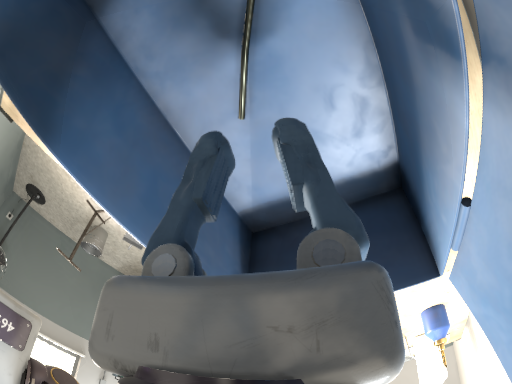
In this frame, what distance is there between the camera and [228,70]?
0.19 metres

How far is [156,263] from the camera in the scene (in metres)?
0.07

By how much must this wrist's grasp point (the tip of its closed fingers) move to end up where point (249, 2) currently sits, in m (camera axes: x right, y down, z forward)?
(-0.003, -0.112, 0.023)

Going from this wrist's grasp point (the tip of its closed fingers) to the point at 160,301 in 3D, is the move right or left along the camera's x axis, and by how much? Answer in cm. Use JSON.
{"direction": "left", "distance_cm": 2.0}

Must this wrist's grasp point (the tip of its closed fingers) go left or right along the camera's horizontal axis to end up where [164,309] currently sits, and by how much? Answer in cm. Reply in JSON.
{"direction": "left", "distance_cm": 1.8}

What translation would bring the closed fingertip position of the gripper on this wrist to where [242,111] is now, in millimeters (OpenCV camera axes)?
(-10, -45, 84)

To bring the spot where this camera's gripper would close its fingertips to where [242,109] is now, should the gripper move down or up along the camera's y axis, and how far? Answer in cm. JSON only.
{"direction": "up", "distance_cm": 4.6}

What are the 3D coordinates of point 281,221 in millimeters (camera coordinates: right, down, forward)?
(31, 36, 305)

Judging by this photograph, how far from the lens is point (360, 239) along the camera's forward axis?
6.7 cm

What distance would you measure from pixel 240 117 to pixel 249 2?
0.10 m

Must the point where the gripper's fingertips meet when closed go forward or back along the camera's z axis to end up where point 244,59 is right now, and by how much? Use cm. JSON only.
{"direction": "forward", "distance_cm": 5.3}

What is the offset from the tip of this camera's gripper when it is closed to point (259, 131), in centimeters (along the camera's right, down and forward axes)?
(0.5, -3.2, 10.4)

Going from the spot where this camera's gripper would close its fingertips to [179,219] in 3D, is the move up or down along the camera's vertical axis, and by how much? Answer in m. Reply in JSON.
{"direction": "down", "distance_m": 0.033}

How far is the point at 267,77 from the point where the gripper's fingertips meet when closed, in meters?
0.10

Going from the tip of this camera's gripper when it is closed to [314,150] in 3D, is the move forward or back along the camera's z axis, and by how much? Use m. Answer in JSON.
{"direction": "back", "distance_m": 0.024}

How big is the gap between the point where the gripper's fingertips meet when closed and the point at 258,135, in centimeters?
11.1

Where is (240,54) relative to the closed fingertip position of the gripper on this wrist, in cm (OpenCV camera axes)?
(-1.1, -8.5, 5.7)

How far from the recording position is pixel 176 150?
0.22 m

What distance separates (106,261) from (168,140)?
136.62 inches
